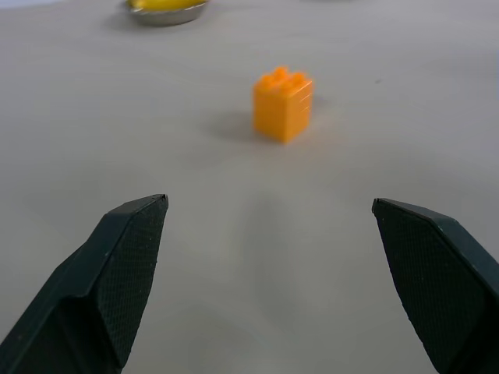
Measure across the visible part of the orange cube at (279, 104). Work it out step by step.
Actual span ~ 4.2 cm
Edges: (253, 100), (310, 109)
Span in the image = sqrt((310 - 253)**2 + (109 - 100)**2) = 58 px
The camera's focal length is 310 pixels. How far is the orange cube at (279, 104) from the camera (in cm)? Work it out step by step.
Distance = focal length * actual span / span in the image = 310 * 4.2 / 58 = 22.4 cm
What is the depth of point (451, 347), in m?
0.065
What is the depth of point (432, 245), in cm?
7.1
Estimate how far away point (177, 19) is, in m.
0.445
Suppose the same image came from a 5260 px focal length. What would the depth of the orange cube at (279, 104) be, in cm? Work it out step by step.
Distance = focal length * actual span / span in the image = 5260 * 4.2 / 58 = 380.9 cm
